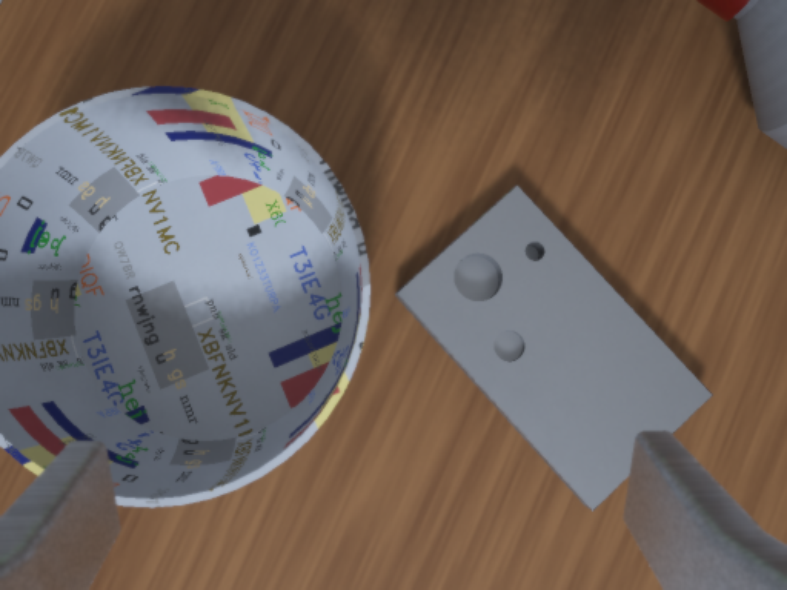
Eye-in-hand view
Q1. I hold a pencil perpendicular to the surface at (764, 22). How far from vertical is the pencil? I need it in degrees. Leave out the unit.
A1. 78

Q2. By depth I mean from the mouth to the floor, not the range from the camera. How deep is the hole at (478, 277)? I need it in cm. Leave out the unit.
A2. 0.7

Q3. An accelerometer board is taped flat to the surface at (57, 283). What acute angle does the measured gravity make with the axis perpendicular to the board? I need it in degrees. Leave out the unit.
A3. 73

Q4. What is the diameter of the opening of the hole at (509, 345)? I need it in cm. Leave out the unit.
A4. 1.0

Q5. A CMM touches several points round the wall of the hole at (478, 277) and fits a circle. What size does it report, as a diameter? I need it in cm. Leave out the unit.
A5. 1.5

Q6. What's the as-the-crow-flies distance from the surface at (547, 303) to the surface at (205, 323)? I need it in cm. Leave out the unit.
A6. 11.0

